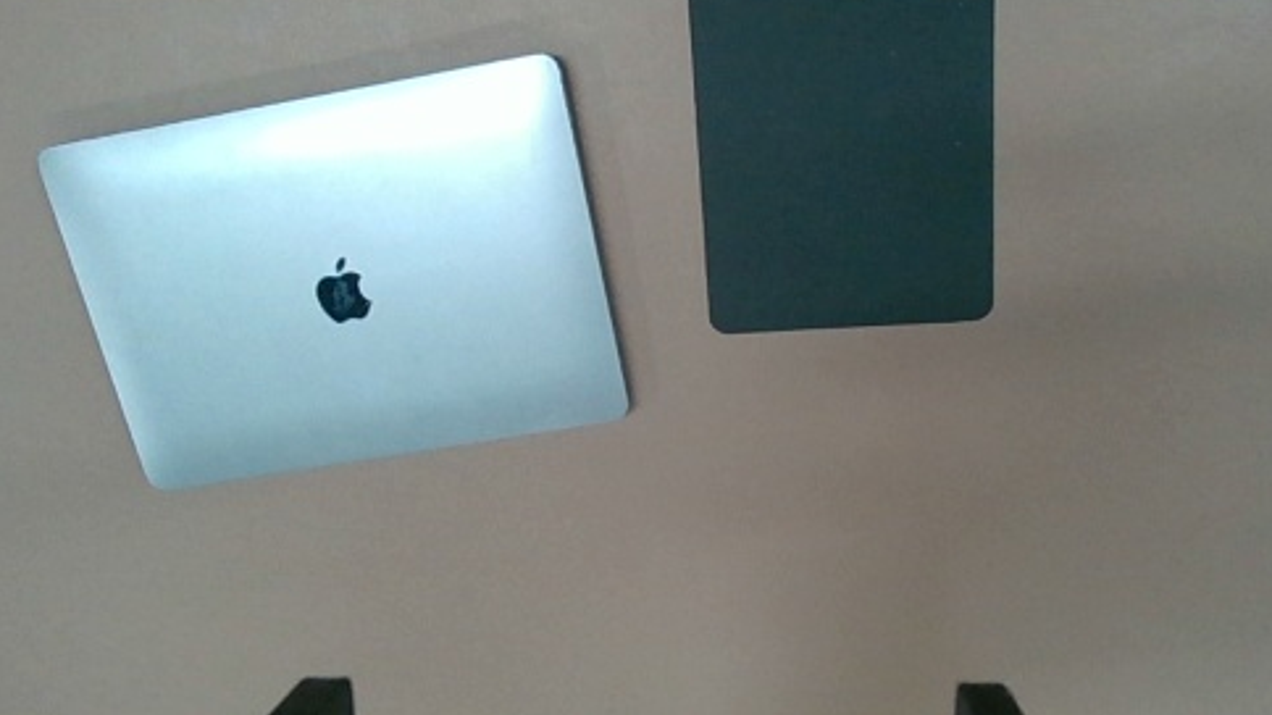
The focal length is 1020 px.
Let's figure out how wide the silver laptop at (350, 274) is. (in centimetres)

About 21.3 centimetres.

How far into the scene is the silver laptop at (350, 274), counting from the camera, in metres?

About 0.586 metres.

